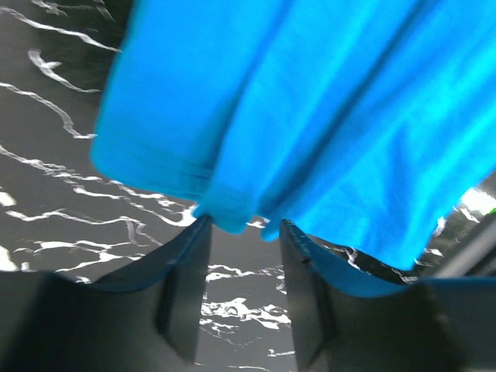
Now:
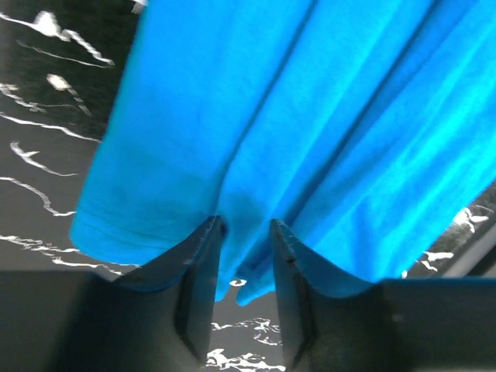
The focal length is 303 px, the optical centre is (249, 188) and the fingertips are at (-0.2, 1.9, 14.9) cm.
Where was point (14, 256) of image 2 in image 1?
[35, 183]
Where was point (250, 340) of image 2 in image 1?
[273, 291]
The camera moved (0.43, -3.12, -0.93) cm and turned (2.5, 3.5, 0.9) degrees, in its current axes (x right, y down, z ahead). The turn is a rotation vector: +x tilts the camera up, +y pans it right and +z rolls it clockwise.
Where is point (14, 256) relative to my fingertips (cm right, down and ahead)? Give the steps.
Same point in image 1: (35, 183)
Lens distortion: small
Corrected for the turn = (35, 183) rotated by (-2.5, -3.5, -0.9) degrees = (6, 200)
Shift in y = 200 - 256 = -56 px
Pixels from centre = 200 - 188 = 12 px
Depth = (focal length * move down - pixels from centre * move ahead) / shift = (303 * (-3.12) - 12 * (-0.93)) / (-56) = (-945.36 - (-11.16)) / (-56) = -934.2 / (-56) = 16.7 cm
Right of the camera: about -13.1 cm
Down from the camera: about 3.8 cm
From the fingertips = (right, down, depth) - fingertips = (-13.1, 3.8, 16.7) - (-0.2, 1.9, 14.9) = (-12.9, 1.9, 1.8) cm
Is that point where the fingertips would close? no
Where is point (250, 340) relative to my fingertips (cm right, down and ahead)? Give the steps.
Same point in image 1: (273, 291)
Lens distortion: small
Corrected for the turn = (273, 291) rotated by (-2.5, -3.5, -0.9) degrees = (256, 305)
Shift in y = 305 - 340 = -35 px
Pixels from centre = 305 - 188 = 117 px
Depth = (focal length * move down - pixels from centre * move ahead) / shift = (303 * (-3.12) - 117 * (-0.93)) / (-35) = (-945.36 - (-108.81)) / (-35) = -836.55 / (-35) = 23.9 cm
Right of the camera = (x - centre x) * depth / focal length = (250 - 249) * 23.9 / 303 = 0.1 cm
Down from the camera = (y - centre y) * depth / focal length = (340 - 188) * 23.9 / 303 = 12.0 cm
From the fingertips = (right, down, depth) - fingertips = (0.1, 12.0, 23.9) - (-0.2, 1.9, 14.9) = (0.3, 10.1, 9.0) cm
Is that point where the fingertips would close? no
